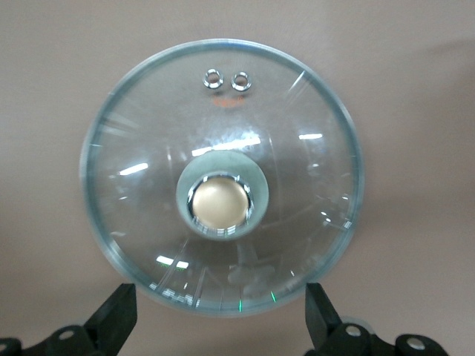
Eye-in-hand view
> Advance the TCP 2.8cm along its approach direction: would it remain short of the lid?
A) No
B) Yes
B) Yes
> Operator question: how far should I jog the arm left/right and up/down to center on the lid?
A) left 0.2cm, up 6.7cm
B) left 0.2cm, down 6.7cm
A) left 0.2cm, up 6.7cm
